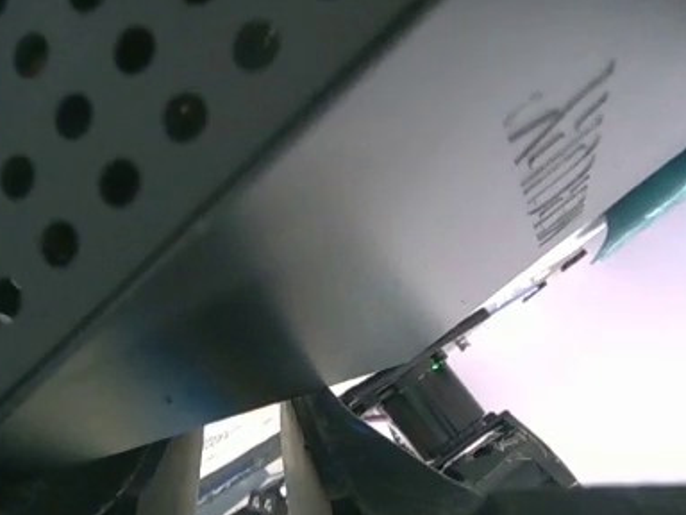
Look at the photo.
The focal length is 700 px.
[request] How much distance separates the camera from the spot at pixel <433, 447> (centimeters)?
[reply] 52.7cm
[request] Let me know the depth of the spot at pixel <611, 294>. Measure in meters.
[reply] 0.749m
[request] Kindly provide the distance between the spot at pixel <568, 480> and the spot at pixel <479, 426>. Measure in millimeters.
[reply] 68mm
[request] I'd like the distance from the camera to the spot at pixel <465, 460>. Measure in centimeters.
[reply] 51.4cm
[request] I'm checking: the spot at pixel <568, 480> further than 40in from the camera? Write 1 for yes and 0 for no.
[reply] 0
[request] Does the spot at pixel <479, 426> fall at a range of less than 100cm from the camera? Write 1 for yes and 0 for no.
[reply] 1
